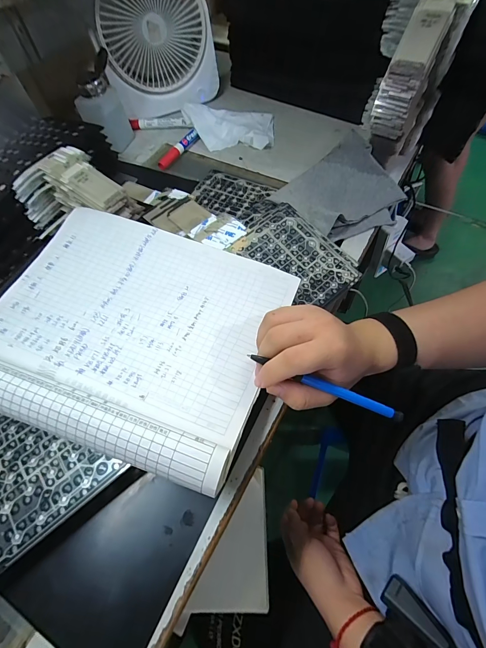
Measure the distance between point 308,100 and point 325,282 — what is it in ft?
1.375

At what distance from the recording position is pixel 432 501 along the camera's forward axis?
14.44 inches

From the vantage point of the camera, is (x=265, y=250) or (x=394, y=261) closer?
(x=265, y=250)

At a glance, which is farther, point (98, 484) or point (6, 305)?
point (6, 305)

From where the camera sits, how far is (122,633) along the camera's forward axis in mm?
242

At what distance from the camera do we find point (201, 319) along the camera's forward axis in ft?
1.029

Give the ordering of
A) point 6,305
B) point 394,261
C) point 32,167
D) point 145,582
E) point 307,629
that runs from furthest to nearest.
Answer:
point 394,261 → point 307,629 → point 32,167 → point 6,305 → point 145,582

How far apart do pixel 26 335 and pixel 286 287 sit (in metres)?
0.266

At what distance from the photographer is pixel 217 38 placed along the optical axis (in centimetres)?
77.1

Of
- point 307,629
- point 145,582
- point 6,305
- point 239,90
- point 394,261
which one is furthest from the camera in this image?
point 394,261

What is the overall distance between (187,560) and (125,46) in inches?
27.37

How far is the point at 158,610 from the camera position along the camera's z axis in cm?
24.5

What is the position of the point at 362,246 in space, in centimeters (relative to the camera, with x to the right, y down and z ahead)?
(15.6, -10.2, 39.3)

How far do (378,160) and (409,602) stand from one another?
55.8 centimetres

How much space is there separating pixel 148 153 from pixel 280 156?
22.9 cm

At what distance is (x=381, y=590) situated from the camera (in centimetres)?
39.4

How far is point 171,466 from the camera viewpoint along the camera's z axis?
0.758 feet

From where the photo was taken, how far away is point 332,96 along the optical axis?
0.517 m

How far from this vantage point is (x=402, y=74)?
0.346 m

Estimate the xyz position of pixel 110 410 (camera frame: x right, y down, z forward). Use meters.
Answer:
(-0.103, 0.066, 0.249)

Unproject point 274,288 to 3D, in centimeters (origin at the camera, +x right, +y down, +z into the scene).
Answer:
(3.4, -3.9, 32.6)

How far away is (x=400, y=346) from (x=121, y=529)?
298 mm

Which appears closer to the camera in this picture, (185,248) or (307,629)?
(185,248)
